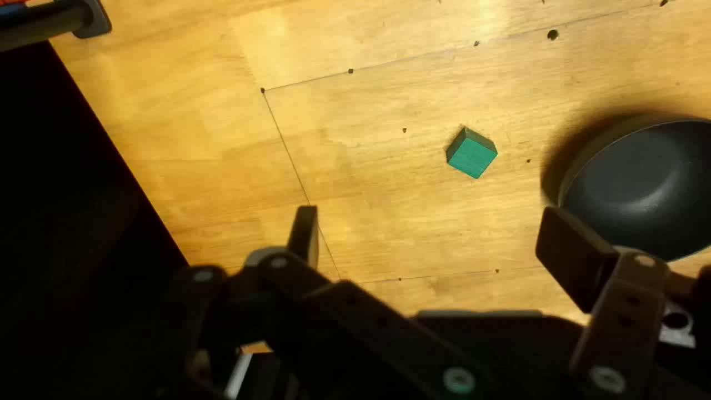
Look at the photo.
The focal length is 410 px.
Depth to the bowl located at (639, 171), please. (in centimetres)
48.1
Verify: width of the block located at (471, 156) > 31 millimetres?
yes
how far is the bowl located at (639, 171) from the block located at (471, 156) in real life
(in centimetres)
20.2
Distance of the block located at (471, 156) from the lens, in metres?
0.467
